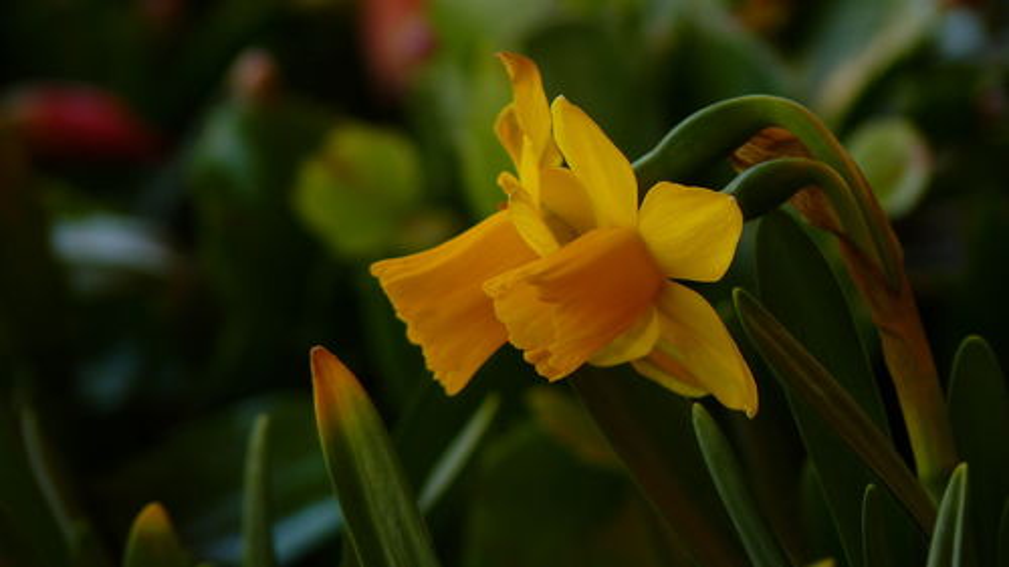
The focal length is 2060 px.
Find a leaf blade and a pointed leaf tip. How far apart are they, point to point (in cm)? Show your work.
Leaf blade: pixel (832, 404), depth ≈ 30.8 cm
Pointed leaf tip: pixel (154, 541), depth ≈ 34.3 cm
Difference in the image plane ≈ 11.0 cm
Depth difference = 34.3 − 30.8 = 3.5 cm
Total distance = √(difference in the image plane² + depth difference²) = √(11.0² + 3.5²) = 11.5 cm
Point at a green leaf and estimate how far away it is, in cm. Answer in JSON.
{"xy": [834, 350], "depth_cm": 33.9}
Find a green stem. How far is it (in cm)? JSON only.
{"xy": [739, 130], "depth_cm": 30.3}
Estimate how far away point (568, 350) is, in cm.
29.3
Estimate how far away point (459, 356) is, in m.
0.303
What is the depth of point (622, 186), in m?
0.297
